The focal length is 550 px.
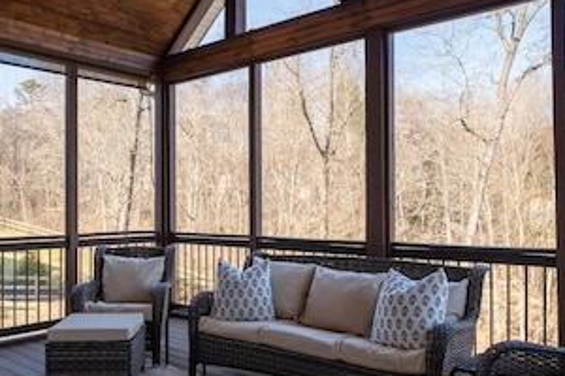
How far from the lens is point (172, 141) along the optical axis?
6.49 m

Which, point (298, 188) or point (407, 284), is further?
point (298, 188)

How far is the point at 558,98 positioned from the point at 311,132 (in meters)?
2.30

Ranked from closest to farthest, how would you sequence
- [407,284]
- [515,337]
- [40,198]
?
[407,284] → [515,337] → [40,198]

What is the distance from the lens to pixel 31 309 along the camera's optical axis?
5.42 metres

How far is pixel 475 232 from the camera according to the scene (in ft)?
15.1

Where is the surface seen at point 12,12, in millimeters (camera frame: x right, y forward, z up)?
(-2579, 5047, 1672)

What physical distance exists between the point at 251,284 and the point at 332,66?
8.04 ft

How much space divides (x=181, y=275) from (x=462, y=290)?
12.5 feet

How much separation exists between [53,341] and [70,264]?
2.10m

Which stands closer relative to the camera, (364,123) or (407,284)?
(407,284)

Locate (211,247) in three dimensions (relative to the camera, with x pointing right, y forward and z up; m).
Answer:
(-0.83, 6.20, -0.68)

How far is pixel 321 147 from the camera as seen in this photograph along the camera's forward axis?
5.54 m

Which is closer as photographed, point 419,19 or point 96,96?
point 419,19

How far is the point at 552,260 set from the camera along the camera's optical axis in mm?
4008

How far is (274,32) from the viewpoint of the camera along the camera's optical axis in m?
5.53

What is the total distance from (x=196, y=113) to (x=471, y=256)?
3480 millimetres

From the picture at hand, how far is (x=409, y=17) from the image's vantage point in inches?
183

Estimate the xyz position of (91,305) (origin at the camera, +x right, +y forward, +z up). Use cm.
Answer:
(-158, 436, -97)

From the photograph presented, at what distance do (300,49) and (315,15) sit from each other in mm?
351

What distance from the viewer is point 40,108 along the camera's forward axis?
5.45m

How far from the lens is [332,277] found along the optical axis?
156 inches

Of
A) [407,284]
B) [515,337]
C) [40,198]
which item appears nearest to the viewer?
[407,284]
